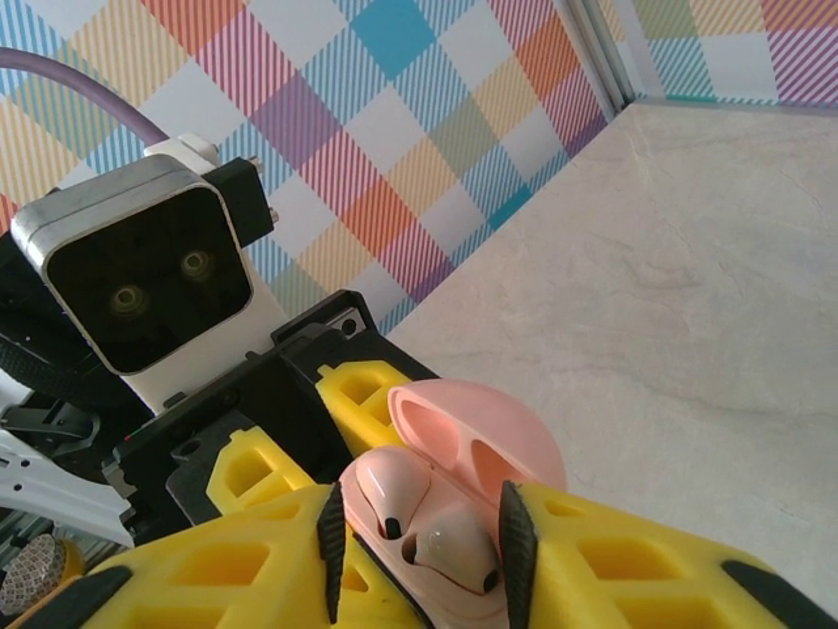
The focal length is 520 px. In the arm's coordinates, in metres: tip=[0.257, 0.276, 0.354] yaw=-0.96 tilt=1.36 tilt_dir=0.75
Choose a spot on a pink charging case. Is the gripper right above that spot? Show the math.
Pink charging case: at (481, 439)
Spot straight below the gripper: (436, 522)
Offset right in the picture ≈ 0.013 m
Offset up in the picture ≈ 0.012 m
Picture right, in the arm's axes = (cos(yaw), sin(yaw)) = (cos(-0.96), sin(-0.96)) = (0.574, -0.819)
Picture up, in the arm's axes = (-sin(yaw), cos(yaw)) = (0.819, 0.574)
Move = offset right · picture right + offset up · picture up = 0.013 · (0.574, -0.819) + 0.012 · (0.819, 0.574) = (0.017, -0.004) m
New position = tip + move = (0.257, 0.276) + (0.017, -0.004) = (0.274, 0.272) m
Distance to move = √(0.017² + (-0.004)²) = 0.017 m
Lined up (within 0.02 m)? 0.017 < 0.02, so yes
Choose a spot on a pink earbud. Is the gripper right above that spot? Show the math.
Pink earbud: at (394, 481)
Spot straight below the gripper: (436, 522)
Offset right in the picture ≈ -0.007 m
Offset up in the picture ≈ 0.010 m
Picture right, in the arm's axes = (cos(yaw), sin(yaw)) = (cos(-0.96), sin(-0.96)) = (0.574, -0.819)
Picture up, in the arm's axes = (-sin(yaw), cos(yaw)) = (0.819, 0.574)
Move = offset right · picture right + offset up · picture up = -0.007 · (0.574, -0.819) + 0.010 · (0.819, 0.574) = (0.004, 0.011) m
New position = tip + move = (0.257, 0.276) + (0.004, 0.011) = (0.261, 0.287) m
Distance to move = √(0.004² + 0.011²) = 0.012 m
Lined up (within 0.02 m)? 0.012 < 0.02, so yes
